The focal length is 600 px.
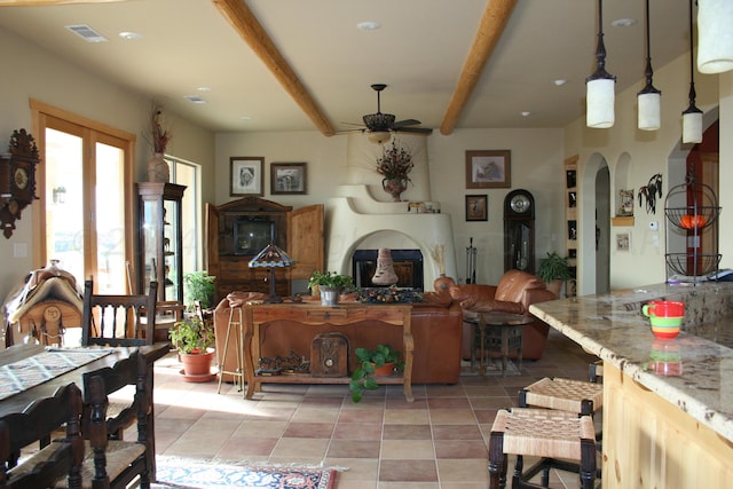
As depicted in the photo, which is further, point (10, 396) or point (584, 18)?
point (584, 18)

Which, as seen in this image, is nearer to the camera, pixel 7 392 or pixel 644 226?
pixel 7 392

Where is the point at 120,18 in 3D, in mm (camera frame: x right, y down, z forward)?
(-1893, -1738, 4617)

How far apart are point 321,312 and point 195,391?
4.29 ft

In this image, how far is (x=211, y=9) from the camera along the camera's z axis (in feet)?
14.6

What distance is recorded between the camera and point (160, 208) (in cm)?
676

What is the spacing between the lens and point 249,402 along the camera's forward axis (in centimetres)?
466

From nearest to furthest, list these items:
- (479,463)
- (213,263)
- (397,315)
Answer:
(479,463) → (397,315) → (213,263)

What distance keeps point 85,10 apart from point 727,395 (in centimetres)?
471

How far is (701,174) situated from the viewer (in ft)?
24.2

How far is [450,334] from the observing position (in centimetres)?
492

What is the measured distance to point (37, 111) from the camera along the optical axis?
5.11 metres

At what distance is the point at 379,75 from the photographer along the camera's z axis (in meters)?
6.27

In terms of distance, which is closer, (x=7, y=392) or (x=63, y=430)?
(x=7, y=392)

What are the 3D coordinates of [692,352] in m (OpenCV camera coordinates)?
(0.98, 0.32, 1.81)

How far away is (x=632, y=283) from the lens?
693 cm

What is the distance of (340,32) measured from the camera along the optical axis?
4.97m

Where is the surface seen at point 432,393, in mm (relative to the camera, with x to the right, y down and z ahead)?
(533, 1206, 4855)

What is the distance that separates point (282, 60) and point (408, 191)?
13.8ft

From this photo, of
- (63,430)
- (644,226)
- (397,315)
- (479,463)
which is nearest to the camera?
(63,430)

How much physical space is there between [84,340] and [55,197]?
257cm

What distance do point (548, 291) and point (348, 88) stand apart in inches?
124

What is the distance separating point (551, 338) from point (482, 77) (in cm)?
320
